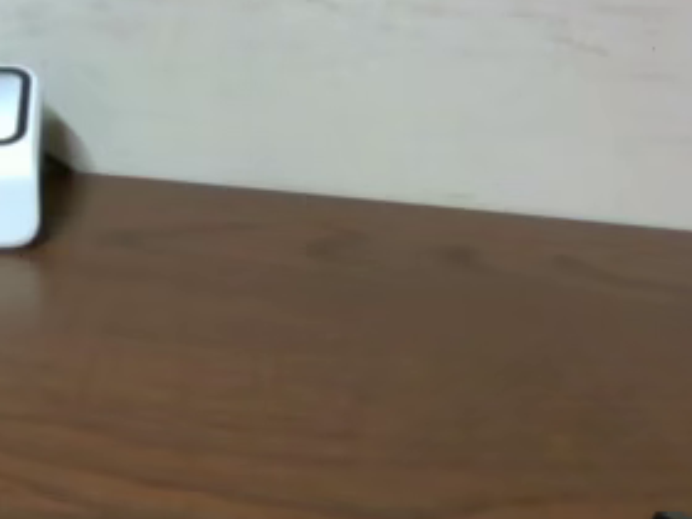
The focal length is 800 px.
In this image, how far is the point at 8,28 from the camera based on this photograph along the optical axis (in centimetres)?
54.1

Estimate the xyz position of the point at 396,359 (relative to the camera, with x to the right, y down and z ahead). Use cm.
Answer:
(2.5, 5.3, 42.9)

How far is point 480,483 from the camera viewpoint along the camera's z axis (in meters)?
0.354

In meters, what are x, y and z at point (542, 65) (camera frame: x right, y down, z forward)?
(0.126, -0.127, 0.563)

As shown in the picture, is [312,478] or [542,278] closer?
[312,478]

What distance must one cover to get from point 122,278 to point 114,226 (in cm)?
6.9

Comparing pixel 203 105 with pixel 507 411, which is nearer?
pixel 507 411

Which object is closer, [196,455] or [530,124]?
[196,455]

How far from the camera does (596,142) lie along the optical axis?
1.930 feet

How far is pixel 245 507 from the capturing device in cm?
32.0

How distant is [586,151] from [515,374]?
8.72 inches

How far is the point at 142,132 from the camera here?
57.9 cm

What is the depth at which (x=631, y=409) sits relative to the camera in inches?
16.49

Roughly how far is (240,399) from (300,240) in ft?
0.575

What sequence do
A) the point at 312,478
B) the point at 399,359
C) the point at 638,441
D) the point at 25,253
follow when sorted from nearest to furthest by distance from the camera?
the point at 312,478
the point at 638,441
the point at 399,359
the point at 25,253

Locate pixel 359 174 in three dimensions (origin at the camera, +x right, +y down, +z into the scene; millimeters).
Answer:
(7, -61, 596)

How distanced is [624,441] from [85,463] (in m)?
0.248

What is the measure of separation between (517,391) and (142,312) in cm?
20.3

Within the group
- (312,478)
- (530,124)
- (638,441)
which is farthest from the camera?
(530,124)

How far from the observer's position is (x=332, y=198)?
60.4cm

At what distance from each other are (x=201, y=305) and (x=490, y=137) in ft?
0.820

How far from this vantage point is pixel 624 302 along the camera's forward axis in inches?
20.31

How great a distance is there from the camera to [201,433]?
35.5 cm
